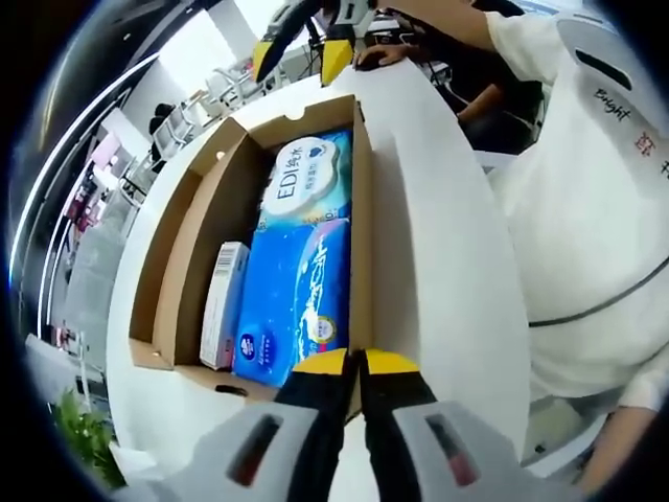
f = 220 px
1. If you measured straight from the spot at (503,172) to the spot at (538,284) with a ruler, what would you get? Use cm. Roughly is fine. Digits only.
14
2. Pick the nearer of the spot at (335,121) and the spot at (217,104).
spot at (335,121)
3. Order the spot at (453,324) and the spot at (503,172) by distance to the camera: which is closest?
spot at (453,324)
4. What distance separates the spot at (498,178) from the camera? Use cm. Roughly is fine. Digits only.
21
5. Is the spot at (262,127) at a shallower depth than the spot at (538,284)? (Y/N)
N.
